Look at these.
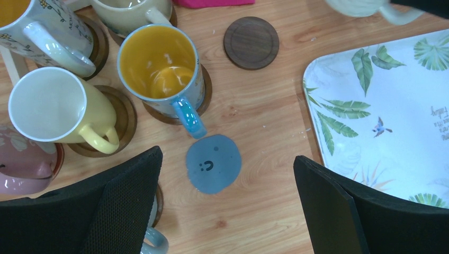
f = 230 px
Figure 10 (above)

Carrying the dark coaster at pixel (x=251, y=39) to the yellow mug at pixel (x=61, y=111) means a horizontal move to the left in the frame.
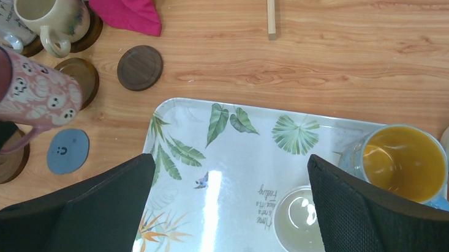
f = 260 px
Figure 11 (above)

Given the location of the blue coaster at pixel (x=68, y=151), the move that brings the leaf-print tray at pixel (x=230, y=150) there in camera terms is 29.8 cm left, 0.7 cm down and 5.5 cm forward.
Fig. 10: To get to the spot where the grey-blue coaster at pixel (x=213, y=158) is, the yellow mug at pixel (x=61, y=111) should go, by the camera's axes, 20.1 cm right, 6.8 cm down and 4.6 cm forward.
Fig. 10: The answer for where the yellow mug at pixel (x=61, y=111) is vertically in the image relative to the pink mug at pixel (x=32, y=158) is up.
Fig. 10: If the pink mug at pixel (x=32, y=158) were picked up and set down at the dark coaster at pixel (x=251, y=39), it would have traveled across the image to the right.
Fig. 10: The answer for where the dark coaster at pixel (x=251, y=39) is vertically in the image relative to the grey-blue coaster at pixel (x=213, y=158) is up.
